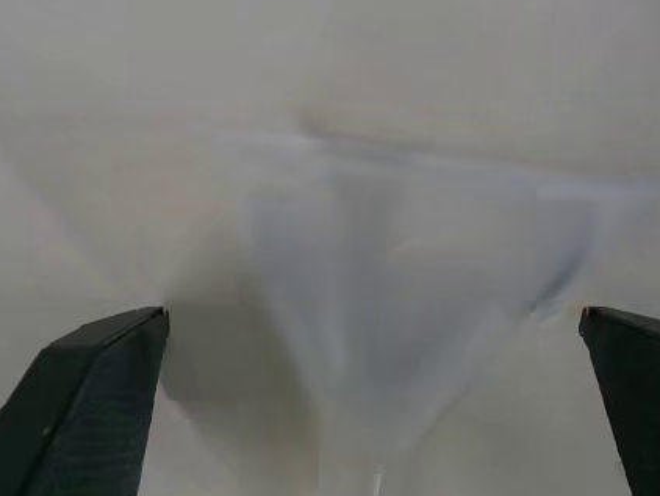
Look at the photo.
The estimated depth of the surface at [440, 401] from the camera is 10.5 cm.
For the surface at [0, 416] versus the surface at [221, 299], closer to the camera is the surface at [0, 416].
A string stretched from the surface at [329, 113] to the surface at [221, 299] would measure 3.5 cm.
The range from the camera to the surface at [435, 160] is 10.1 cm.
